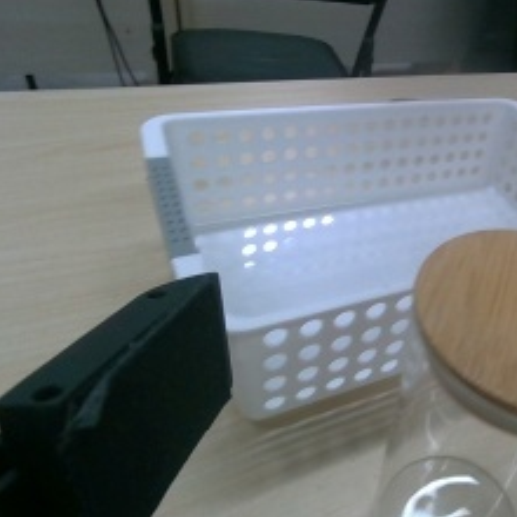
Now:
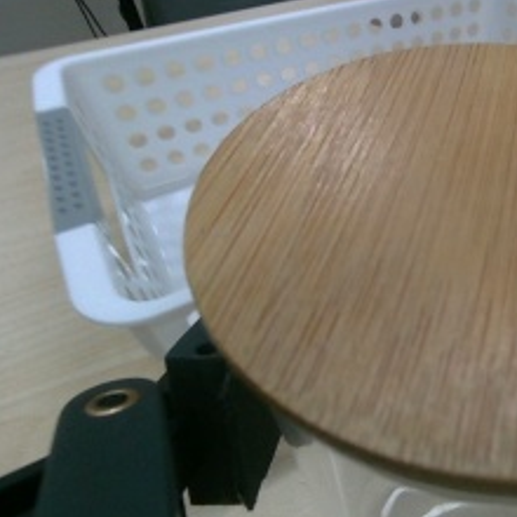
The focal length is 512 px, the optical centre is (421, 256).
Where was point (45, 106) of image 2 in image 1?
[153, 154]
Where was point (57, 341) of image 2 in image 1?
hidden
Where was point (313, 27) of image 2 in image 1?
[358, 118]
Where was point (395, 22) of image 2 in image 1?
[423, 122]
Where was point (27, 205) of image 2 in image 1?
[90, 223]
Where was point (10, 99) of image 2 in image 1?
[77, 128]
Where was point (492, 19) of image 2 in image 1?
[499, 132]
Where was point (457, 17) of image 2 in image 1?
[471, 125]
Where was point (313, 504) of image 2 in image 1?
[323, 499]
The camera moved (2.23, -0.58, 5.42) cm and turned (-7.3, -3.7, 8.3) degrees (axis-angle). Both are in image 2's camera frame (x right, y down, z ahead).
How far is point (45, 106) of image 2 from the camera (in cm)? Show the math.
Same point in image 1: (153, 154)
Lens distortion: small
Without the rotation = (153, 154) rotated by (7.3, 3.7, -8.3) degrees = (170, 127)
Parallax in x = 170 - 45 = 125 px
Pixels from centre = 170 - 421 = -251 px
Depth = (focal length * move right - pixels from centre * move ahead) / parallax = (512 * 2.23 - (-251) * 5.42) / 125 = (1141.76 - (-1360.42)) / 125 = 2502.18 / 125 = 20.0 cm
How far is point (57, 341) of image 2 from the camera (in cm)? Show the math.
Same point in image 1: hidden, so can't triangulate
Depth ≈ 21.1 cm
